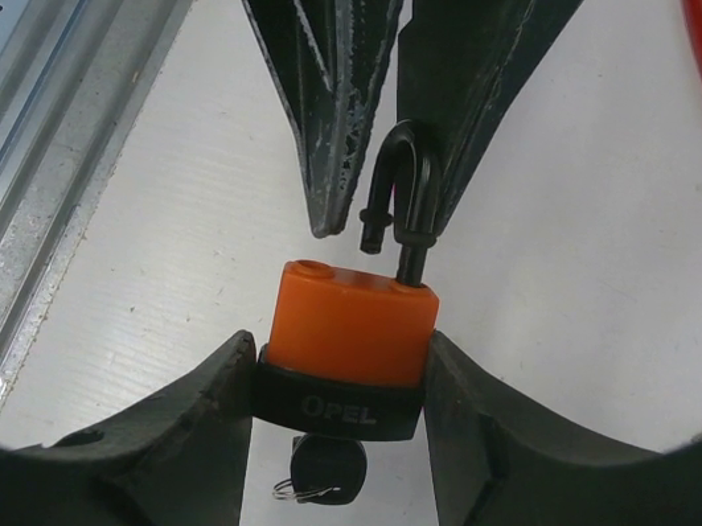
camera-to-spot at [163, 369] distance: 252 millimeters.
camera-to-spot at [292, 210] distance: 274 millimeters.
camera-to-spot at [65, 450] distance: 66 millimeters.
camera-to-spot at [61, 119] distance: 286 millimeters.
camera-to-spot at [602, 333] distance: 263 millimeters.
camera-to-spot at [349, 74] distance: 112 millimeters.
